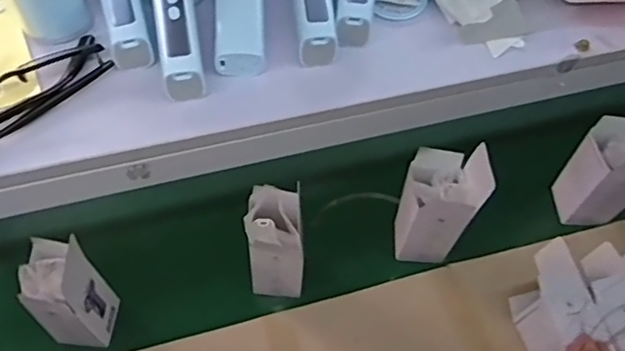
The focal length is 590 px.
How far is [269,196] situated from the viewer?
74.2 cm

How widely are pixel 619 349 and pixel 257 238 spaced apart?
48.5 centimetres

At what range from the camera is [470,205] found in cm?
75.9

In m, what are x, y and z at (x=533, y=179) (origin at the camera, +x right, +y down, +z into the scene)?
(0.368, 0.006, 0.977)

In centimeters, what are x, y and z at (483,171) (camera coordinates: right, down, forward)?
(21.3, -0.6, 73.2)

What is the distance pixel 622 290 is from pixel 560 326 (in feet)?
0.366

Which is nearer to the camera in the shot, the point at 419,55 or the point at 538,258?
the point at 419,55

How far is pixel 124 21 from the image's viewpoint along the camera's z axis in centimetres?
46.9

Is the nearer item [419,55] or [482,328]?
[419,55]

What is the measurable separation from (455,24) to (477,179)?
27.2cm

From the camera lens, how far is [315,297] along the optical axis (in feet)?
2.930

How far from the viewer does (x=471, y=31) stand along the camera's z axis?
519mm

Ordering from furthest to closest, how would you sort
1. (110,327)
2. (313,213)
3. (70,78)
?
(313,213) > (110,327) > (70,78)

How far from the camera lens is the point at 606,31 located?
518 millimetres

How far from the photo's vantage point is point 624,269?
32.26 inches

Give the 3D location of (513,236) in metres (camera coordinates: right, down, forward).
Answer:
(0.328, 0.100, 0.960)

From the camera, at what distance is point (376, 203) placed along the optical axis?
36.58 inches

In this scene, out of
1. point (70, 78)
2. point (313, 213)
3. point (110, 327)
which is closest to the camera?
point (70, 78)

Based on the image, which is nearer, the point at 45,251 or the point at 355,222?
the point at 45,251

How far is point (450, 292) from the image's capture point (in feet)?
2.845

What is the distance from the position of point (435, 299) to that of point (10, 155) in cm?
61.3

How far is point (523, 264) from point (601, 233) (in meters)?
0.123

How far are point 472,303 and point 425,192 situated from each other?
0.211m
